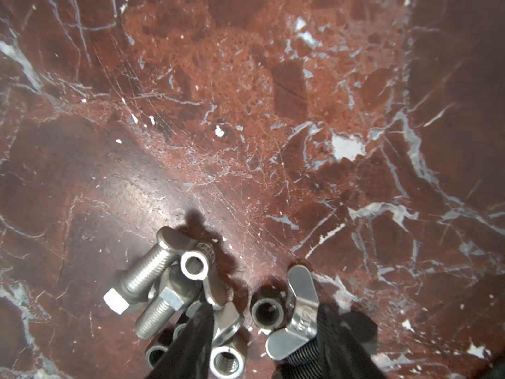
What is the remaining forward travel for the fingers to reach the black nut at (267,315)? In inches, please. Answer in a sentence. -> Along the tool axis, the black nut at (267,315) sits beyond the tool tip by 1.1 in.
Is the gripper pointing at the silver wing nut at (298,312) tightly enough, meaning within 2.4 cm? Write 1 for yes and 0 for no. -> 0
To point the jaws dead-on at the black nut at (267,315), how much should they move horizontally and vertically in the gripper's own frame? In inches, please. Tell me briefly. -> Go 0.1 in right and 1.6 in down.
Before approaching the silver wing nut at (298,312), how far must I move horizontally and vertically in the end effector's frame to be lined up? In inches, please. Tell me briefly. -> Shift 0.8 in right and 1.2 in down.
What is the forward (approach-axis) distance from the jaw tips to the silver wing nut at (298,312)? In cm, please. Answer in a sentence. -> The axial distance from the jaws to the silver wing nut at (298,312) is 2.2 cm.
